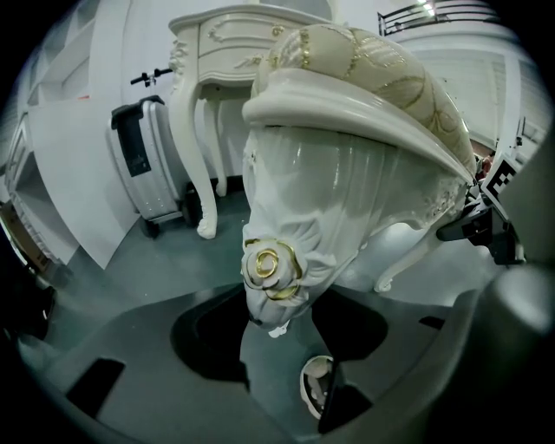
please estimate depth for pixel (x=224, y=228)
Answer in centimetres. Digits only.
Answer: 56.1
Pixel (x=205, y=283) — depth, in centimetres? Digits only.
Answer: 37.7
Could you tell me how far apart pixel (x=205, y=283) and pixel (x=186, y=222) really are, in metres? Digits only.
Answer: 0.340
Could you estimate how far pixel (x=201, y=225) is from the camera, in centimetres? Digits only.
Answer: 50.7
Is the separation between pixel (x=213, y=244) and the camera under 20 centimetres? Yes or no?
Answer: No.
